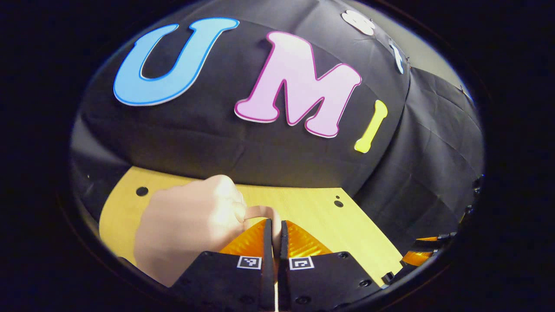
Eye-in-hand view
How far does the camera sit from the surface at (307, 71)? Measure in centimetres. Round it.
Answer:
30
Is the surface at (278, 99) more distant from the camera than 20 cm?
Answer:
Yes
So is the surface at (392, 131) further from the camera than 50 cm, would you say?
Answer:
Yes
